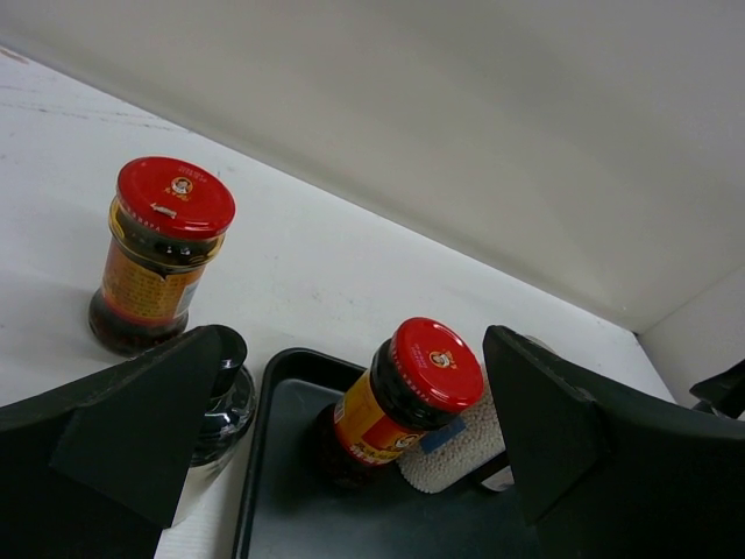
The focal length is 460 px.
Side offset from my fingertips to the red-capped jar at (171, 212) (mm)?
left: 98 millimeters

How far does the TCP still need to travel forward to reach the level of the red-capped jar at (171, 212) (mm)?
about 101 millimeters

